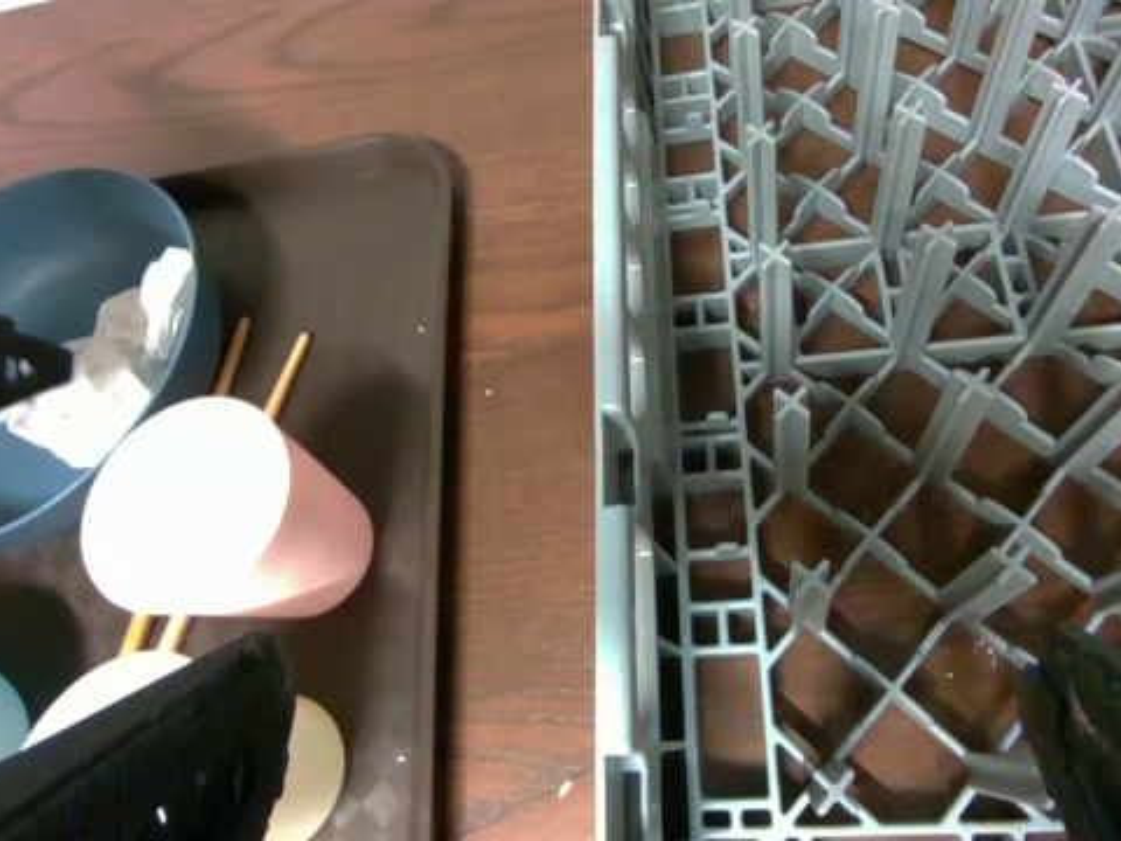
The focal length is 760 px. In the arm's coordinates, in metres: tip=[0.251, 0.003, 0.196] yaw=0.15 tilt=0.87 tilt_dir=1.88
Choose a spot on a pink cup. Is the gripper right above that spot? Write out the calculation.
Pink cup: pixel (225, 526)
Spot straight below the gripper: (747, 740)
Offset right in the picture ≈ -0.165 m
Offset up in the picture ≈ 0.062 m
Picture right, in the arm's axes = (cos(yaw), sin(yaw)) = (cos(0.15), sin(0.15)) = (0.989, 0.149)
Picture up, in the arm's axes = (-sin(yaw), cos(yaw)) = (-0.149, 0.989)
Move = offset right · picture right + offset up · picture up = -0.165 · (0.989, 0.149) + 0.062 · (-0.149, 0.989) = (-0.172, 0.037) m
Target = tip + move = (0.251, 0.003) + (-0.172, 0.037) = (0.079, 0.040) m
Distance to move = √((-0.172)² + 0.037²) = 0.176 m
Lined up (within 0.02 m)? 0.176 ≥ 0.02, so no
